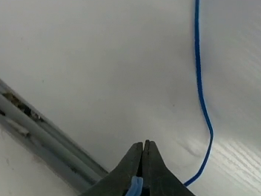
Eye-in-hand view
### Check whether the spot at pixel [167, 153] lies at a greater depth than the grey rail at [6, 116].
no

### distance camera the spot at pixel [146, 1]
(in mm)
173

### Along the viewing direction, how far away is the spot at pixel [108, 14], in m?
0.184

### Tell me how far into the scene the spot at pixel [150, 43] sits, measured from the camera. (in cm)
17.9

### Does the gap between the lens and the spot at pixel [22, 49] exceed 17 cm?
yes

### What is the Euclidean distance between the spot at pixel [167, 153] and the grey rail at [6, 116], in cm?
13.3

